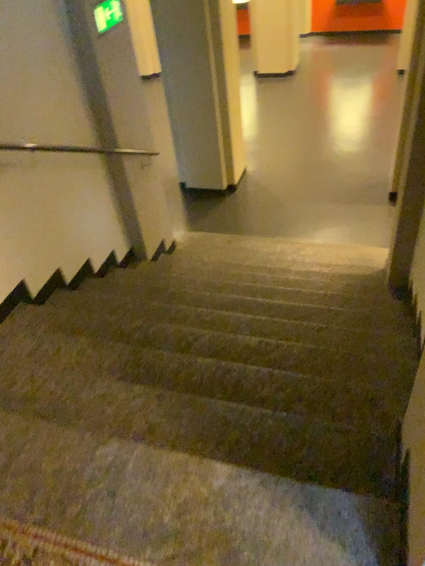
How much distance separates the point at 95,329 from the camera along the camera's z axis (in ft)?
8.32

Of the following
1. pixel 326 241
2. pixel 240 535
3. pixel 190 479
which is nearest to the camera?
pixel 240 535

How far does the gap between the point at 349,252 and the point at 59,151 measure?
2.82 metres

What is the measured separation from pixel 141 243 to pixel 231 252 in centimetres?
85

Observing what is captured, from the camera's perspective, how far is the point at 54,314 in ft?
8.96

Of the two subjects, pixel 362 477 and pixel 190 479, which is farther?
pixel 362 477

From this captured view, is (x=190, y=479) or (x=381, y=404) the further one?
(x=381, y=404)

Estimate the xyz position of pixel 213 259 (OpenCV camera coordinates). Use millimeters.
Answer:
(9, -204, 4186)

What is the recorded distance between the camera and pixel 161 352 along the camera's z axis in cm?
230

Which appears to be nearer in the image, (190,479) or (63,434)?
(190,479)

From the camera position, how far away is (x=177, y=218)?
4751mm

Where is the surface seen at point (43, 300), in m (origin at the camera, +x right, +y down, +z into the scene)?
(-1.04, 0.11, 2.95)

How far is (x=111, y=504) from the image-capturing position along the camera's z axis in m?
1.33

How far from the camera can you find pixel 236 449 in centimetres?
157

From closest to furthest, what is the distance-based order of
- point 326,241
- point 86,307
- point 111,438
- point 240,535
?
1. point 240,535
2. point 111,438
3. point 86,307
4. point 326,241

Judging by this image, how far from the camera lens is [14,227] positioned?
2664 mm

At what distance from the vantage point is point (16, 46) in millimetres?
2534

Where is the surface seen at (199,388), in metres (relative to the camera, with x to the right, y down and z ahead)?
(-0.05, 0.44, 1.98)

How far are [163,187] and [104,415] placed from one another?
2.89 m

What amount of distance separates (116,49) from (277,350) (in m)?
2.30

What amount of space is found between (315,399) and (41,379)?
3.67 ft

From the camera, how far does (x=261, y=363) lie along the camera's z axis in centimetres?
220

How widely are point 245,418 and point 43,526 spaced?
2.37 feet
